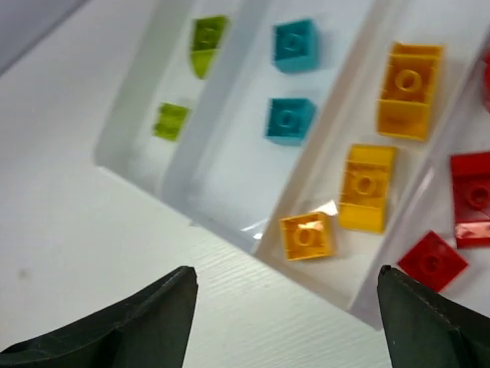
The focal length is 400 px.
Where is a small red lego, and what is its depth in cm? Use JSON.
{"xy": [432, 262], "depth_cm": 25.4}
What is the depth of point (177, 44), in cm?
37.6
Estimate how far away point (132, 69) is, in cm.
35.6
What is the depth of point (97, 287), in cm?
38.9
